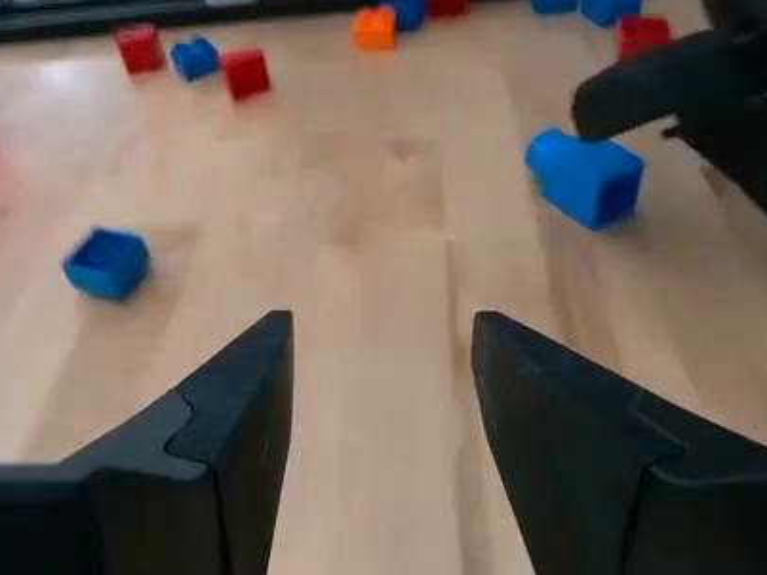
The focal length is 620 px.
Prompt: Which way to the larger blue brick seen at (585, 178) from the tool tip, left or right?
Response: Right.

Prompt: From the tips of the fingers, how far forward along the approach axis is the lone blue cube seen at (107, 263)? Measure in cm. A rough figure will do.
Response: 20 cm.

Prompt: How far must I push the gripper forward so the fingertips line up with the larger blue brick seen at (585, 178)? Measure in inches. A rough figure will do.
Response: 8 in.

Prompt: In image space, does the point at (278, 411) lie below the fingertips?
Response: Yes.

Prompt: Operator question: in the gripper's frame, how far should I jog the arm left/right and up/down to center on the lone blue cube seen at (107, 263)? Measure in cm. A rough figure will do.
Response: 12 cm left, 7 cm down.

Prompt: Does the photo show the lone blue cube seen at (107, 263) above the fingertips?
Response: Yes.

